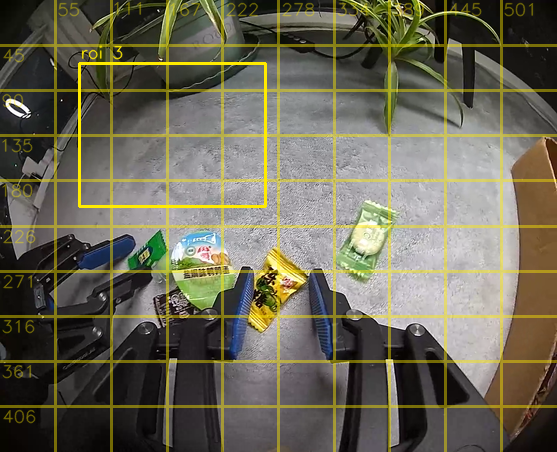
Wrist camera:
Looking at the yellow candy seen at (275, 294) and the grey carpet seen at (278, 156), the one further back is the grey carpet.
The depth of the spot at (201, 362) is 52 mm.
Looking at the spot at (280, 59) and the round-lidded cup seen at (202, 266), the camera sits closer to the round-lidded cup seen at (202, 266).
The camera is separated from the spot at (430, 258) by 113 mm.
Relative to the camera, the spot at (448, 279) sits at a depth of 105 mm.
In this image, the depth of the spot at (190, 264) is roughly 123 mm.
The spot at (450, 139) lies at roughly 134 mm from the camera.
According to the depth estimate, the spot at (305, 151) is 156 mm from the camera.
